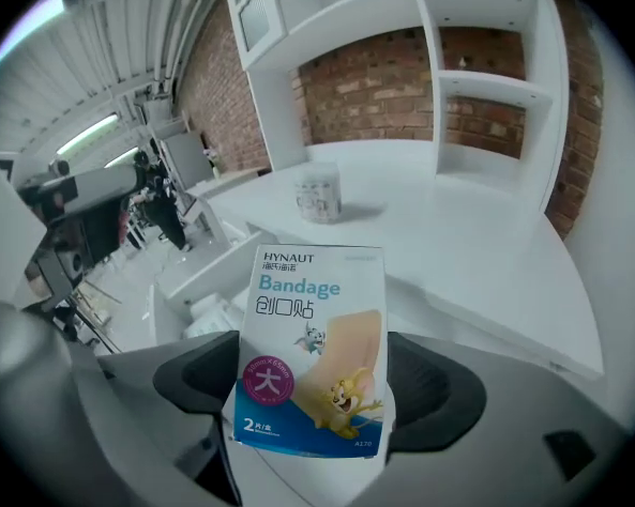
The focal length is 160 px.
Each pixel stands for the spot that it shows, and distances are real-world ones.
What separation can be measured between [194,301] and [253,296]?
1.037 ft

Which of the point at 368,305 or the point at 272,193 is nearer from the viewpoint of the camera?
the point at 368,305

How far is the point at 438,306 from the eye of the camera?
126mm

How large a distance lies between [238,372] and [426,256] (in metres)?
0.196

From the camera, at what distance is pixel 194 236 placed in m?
2.314

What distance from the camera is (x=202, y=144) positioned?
1.804m

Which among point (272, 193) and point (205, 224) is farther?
point (205, 224)

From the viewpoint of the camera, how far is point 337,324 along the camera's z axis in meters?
0.079

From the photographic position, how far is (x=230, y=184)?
3.527 feet

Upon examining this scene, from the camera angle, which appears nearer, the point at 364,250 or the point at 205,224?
the point at 364,250

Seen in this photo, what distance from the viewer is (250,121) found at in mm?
1038

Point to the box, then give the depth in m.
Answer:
(312,347), 0.075 m

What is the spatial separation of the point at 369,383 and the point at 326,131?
0.986 meters

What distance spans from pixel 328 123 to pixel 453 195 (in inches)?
29.58

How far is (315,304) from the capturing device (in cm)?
8.4

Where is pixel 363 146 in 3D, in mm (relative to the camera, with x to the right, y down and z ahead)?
(194, -451, 592)

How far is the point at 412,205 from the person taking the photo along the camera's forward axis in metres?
0.245

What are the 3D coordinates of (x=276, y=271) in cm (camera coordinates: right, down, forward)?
(-2.4, 1.0, 9.3)
